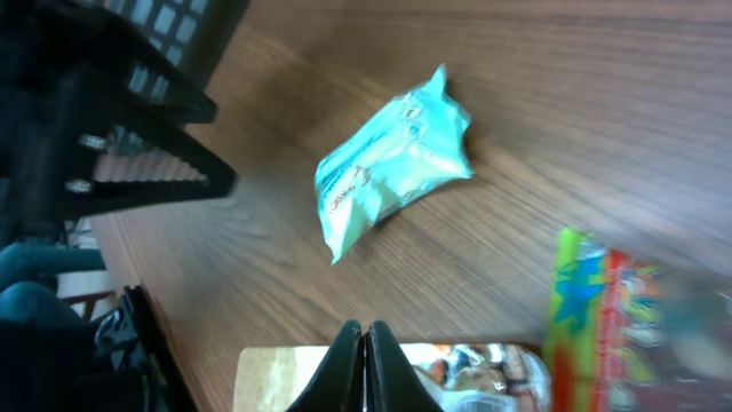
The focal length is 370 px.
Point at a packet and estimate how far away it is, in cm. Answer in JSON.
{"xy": [400, 158], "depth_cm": 20.8}
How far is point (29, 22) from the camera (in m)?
0.156
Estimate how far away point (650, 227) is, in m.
0.175
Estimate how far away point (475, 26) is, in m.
0.245
